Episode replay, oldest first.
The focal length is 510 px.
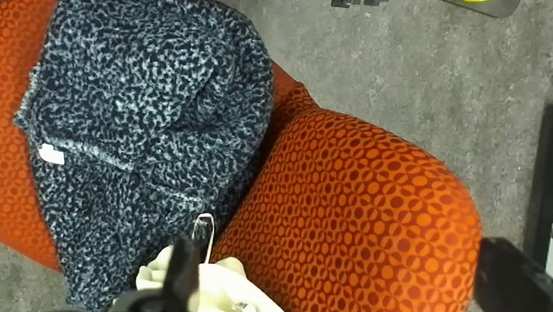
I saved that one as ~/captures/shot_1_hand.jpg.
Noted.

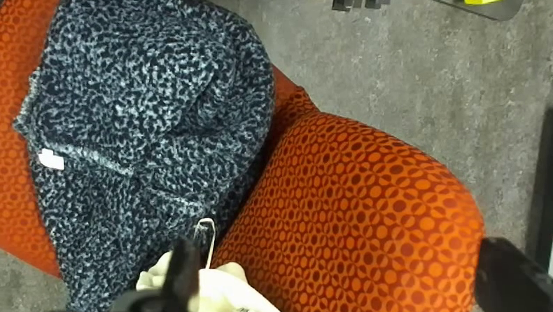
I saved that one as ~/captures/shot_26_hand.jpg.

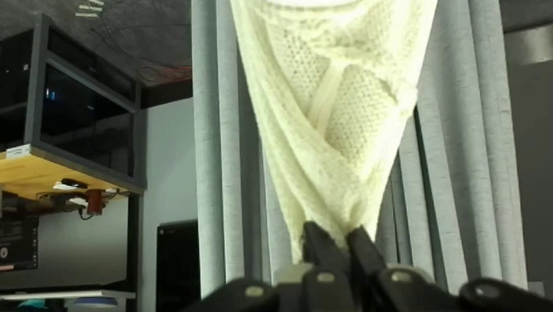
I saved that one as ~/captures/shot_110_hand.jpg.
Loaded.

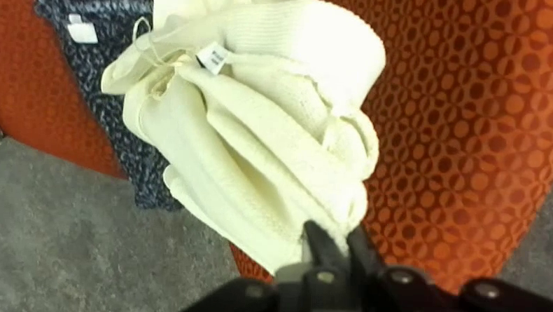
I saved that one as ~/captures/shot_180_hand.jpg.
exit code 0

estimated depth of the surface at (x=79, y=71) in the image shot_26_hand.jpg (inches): 26.8
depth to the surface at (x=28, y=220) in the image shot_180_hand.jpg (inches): 52.0
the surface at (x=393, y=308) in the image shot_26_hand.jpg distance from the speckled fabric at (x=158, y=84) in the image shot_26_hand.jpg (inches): 15.9
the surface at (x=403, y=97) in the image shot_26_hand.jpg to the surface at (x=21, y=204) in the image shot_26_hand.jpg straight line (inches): 40.6
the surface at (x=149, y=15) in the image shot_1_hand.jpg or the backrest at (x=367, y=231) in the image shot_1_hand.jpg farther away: surface at (x=149, y=15) in the image shot_1_hand.jpg
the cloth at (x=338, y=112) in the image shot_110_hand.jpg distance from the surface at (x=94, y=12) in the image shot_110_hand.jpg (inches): 112.9
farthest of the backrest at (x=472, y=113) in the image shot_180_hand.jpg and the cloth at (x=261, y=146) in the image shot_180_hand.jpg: backrest
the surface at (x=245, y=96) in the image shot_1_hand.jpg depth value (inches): 27.7
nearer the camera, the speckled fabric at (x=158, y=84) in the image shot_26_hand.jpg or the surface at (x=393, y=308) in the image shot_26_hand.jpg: surface at (x=393, y=308) in the image shot_26_hand.jpg
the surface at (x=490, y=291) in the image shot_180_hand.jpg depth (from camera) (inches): 4.8
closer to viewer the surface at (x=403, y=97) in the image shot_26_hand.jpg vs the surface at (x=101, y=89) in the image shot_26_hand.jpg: surface at (x=101, y=89) in the image shot_26_hand.jpg
